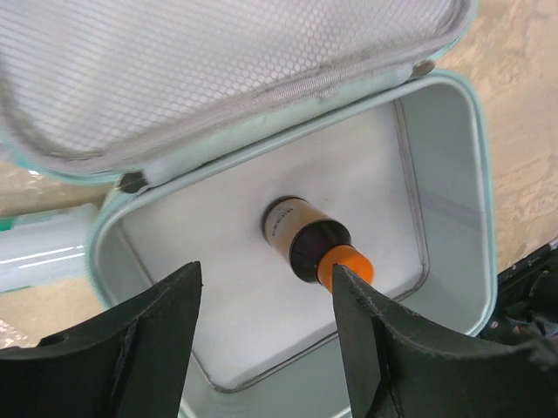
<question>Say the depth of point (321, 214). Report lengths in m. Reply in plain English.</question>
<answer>Point (321, 214) is at a depth of 0.229 m.</answer>
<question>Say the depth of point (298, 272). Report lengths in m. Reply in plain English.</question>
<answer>Point (298, 272) is at a depth of 0.214 m.</answer>
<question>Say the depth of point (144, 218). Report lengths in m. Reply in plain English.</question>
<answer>Point (144, 218) is at a depth of 0.236 m.</answer>
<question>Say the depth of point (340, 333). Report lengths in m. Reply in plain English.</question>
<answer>Point (340, 333) is at a depth of 0.125 m.</answer>
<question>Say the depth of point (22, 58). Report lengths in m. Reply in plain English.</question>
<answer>Point (22, 58) is at a depth of 0.145 m.</answer>
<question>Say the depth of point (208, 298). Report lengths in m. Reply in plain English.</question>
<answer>Point (208, 298) is at a depth of 0.272 m.</answer>
